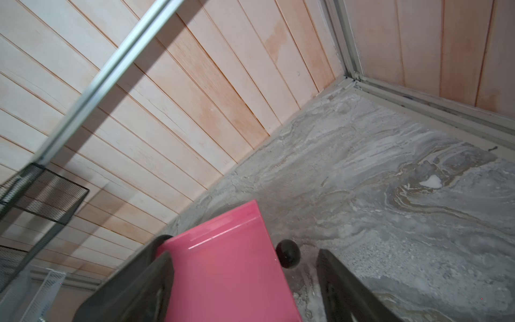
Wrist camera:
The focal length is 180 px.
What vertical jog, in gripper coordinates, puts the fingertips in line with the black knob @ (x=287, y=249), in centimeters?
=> 10.3 cm down
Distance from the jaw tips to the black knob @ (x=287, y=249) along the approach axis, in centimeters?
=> 8.8 cm
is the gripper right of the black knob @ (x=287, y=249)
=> no
